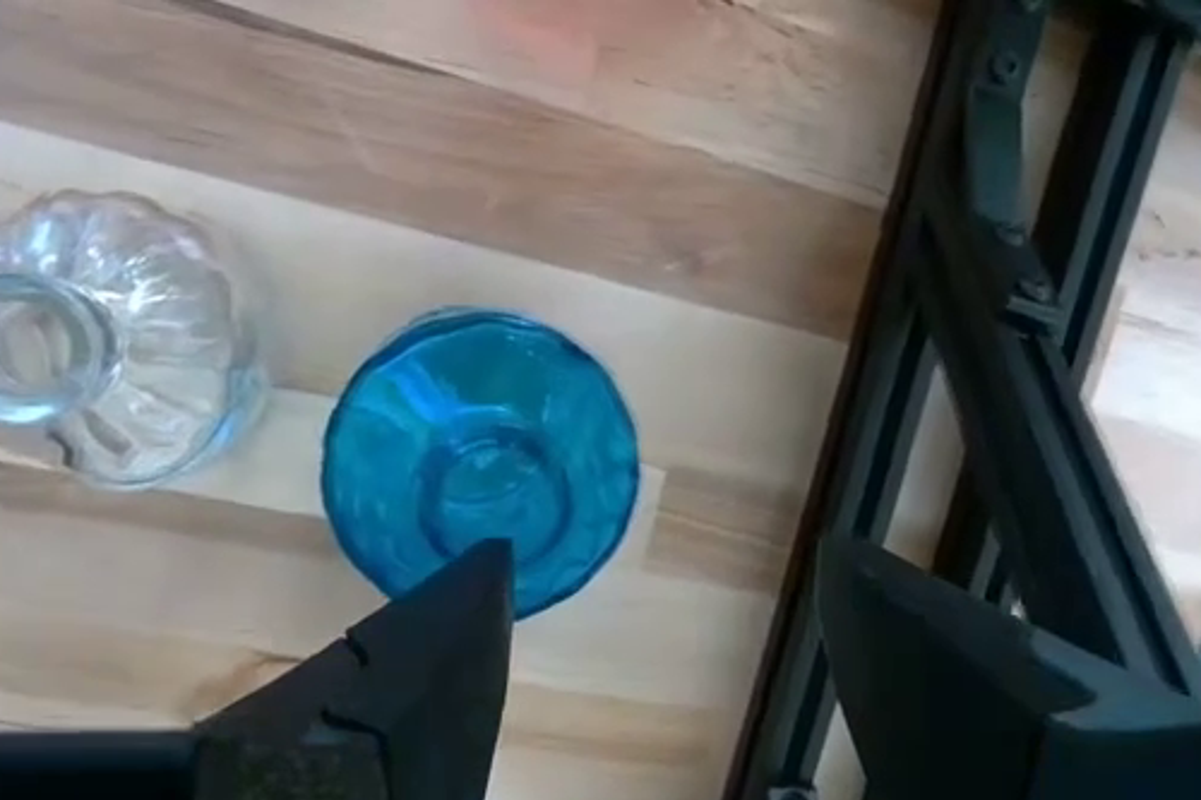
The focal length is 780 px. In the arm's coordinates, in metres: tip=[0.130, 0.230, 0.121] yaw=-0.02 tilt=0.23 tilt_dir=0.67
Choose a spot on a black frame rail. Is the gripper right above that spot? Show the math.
Black frame rail: at (1010, 409)
Spot straight below the gripper: (608, 481)
Error right in the picture: about 0.100 m
Error up in the picture: about 0.009 m
Picture right, in the arm's axes = (cos(yaw), sin(yaw)) = (cos(-0.02), sin(-0.02)) = (1.000, -0.020)
Picture up, in the arm's axes = (-sin(yaw), cos(yaw)) = (0.020, 1.000)
Move = error right * picture right + error up * picture up = 0.100 * (1.000, -0.020) + 0.009 * (0.020, 1.000) = (0.100, 0.007) m
Goal = tip + move = (0.130, 0.230) + (0.100, 0.007) = (0.230, 0.237) m
Length of the move = sqrt(0.100^2 + 0.007^2) = 0.100 m
Lined up (within 0.02 m)? 0.100 >= 0.02, so no
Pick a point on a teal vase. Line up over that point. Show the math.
Teal vase: at (486, 476)
Spot straight below the gripper: (608, 481)
Error right in the picture: about -0.024 m
Error up in the picture: about 0.003 m
Picture right, in the arm's axes = (cos(yaw), sin(yaw)) = (cos(-0.02), sin(-0.02)) = (1.000, -0.020)
Picture up, in the arm's axes = (-sin(yaw), cos(yaw)) = (0.020, 1.000)
Move = error right * picture right + error up * picture up = -0.024 * (1.000, -0.020) + 0.003 * (0.020, 1.000) = (-0.024, 0.003) m
Goal = tip + move = (0.130, 0.230) + (-0.024, 0.003) = (0.106, 0.233) m
Length of the move = sqrt((-0.024)^2 + 0.003^2) = 0.024 m
Lined up to begin with (within 0.02 m)? 0.024 >= 0.02, so no
